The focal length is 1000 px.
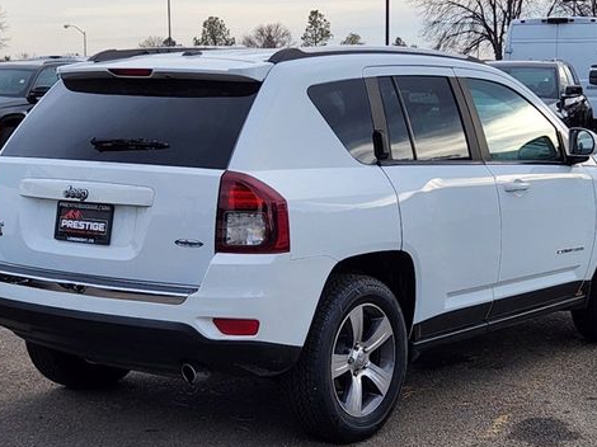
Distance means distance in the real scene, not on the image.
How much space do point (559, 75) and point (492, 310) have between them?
1194cm

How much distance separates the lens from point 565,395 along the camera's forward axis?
5258mm

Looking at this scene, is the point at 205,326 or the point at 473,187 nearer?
the point at 205,326

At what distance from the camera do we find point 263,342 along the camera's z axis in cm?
407

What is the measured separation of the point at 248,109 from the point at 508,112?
1964mm

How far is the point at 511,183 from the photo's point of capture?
5.33 metres

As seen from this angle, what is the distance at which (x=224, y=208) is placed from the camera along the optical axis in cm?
403

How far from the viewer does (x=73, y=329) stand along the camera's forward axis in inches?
169

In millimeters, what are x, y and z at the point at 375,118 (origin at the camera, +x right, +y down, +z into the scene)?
(366, -499, 4767)

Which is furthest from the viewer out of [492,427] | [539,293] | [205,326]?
[539,293]

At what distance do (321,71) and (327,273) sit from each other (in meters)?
0.97

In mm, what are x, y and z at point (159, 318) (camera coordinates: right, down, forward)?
(-566, 385, 4083)

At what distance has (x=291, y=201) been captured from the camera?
410cm

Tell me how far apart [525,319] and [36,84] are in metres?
14.1

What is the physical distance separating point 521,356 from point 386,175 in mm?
2010

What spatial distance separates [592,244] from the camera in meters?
6.02

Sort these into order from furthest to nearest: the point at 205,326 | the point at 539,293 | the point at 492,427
the point at 539,293 → the point at 492,427 → the point at 205,326

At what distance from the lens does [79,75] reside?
475 cm

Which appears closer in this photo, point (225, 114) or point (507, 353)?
point (225, 114)

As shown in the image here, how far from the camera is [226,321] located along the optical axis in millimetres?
4033

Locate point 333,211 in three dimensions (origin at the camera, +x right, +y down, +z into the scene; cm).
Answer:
(15, -5, 428)

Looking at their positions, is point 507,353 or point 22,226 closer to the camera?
point 22,226

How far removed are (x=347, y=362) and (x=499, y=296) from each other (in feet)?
3.92
